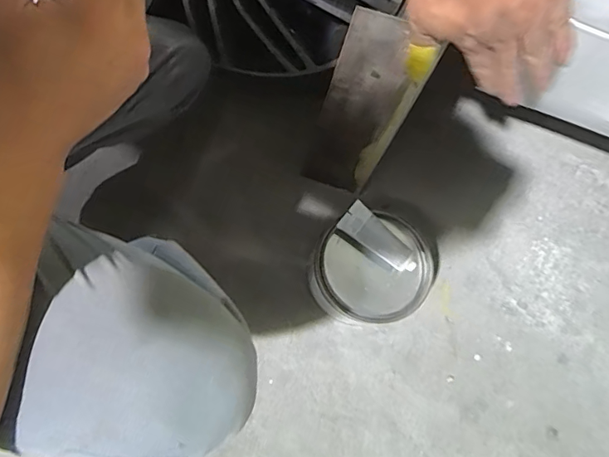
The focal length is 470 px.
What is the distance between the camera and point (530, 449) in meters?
0.69

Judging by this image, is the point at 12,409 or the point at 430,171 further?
the point at 430,171

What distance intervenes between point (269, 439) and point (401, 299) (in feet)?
0.86

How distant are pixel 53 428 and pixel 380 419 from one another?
1.662ft

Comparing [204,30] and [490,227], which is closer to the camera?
[204,30]

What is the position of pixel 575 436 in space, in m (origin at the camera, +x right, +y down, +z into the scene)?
(0.359, 0.280, 0.701)

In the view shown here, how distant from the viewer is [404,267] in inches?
24.83

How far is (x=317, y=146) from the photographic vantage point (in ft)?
2.49

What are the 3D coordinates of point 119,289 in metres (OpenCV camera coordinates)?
(-0.113, 0.038, 0.275)

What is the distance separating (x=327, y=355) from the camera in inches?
27.20

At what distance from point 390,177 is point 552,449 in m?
0.43

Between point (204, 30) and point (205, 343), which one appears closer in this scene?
point (205, 343)

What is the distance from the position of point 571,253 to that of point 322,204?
38.0 centimetres

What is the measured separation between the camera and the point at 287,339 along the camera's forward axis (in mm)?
684

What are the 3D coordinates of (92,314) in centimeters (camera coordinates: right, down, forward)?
(-12.4, 5.0, 26.0)

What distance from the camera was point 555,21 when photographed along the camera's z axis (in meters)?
0.37

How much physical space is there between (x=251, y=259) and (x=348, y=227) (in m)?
0.17

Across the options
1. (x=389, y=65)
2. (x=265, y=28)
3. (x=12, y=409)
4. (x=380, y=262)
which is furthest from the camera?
(x=380, y=262)

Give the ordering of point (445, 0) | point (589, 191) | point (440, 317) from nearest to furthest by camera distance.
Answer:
point (445, 0) → point (440, 317) → point (589, 191)

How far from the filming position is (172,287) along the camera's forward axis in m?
0.29

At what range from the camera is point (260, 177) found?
75.2cm

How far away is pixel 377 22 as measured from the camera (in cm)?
48.5

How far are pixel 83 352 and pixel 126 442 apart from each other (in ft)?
0.18
